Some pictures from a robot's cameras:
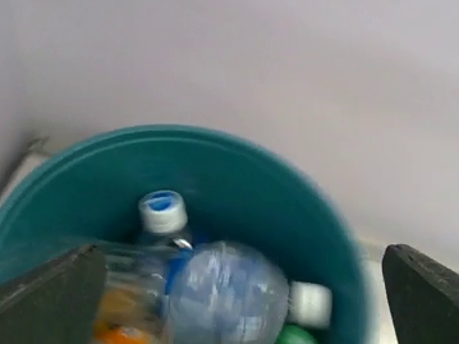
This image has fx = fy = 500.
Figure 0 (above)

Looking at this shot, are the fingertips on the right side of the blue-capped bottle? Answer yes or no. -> yes
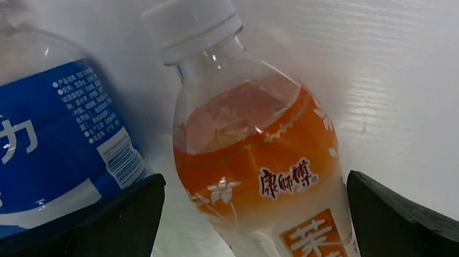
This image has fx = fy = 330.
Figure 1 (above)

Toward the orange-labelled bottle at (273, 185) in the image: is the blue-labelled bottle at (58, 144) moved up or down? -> down
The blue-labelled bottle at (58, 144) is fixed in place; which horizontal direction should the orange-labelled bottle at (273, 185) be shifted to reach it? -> left
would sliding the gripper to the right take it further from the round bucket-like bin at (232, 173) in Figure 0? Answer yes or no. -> yes
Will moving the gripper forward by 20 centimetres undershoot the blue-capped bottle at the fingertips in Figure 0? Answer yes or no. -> no
